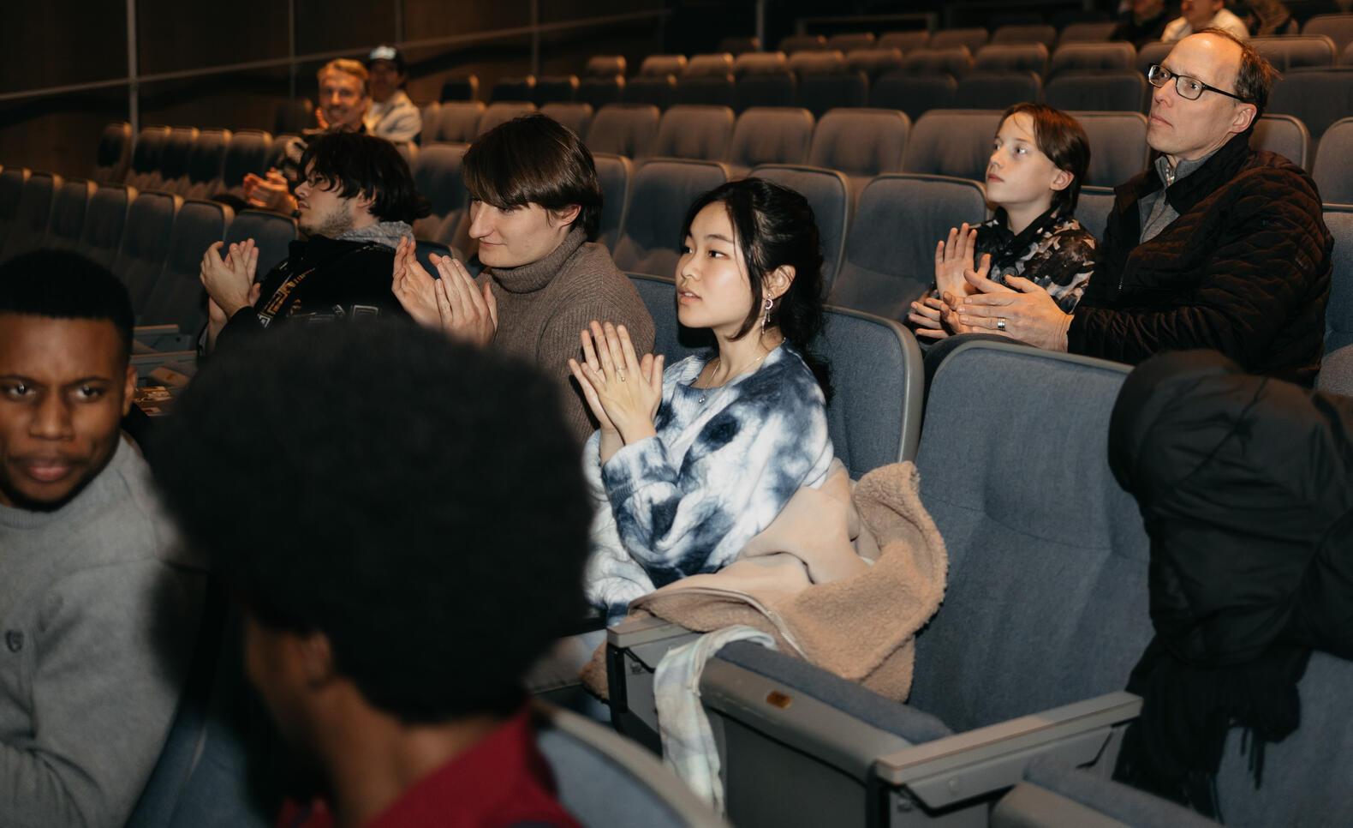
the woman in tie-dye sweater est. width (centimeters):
42
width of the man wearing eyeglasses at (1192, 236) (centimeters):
44
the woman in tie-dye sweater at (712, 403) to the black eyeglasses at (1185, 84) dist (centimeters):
118
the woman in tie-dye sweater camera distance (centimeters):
304
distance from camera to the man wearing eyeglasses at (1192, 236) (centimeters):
348
